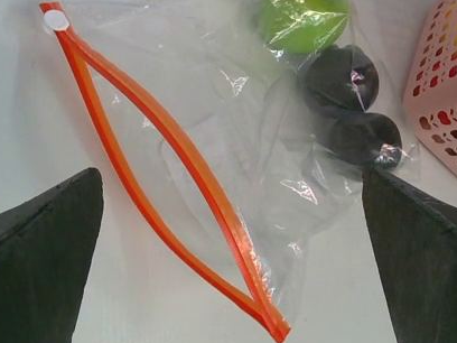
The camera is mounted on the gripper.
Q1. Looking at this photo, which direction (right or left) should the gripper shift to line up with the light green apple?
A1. right

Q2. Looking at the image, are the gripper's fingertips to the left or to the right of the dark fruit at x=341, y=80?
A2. left

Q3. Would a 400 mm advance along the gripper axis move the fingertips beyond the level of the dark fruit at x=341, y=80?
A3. yes

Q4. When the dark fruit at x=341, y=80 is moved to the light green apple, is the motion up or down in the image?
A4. up

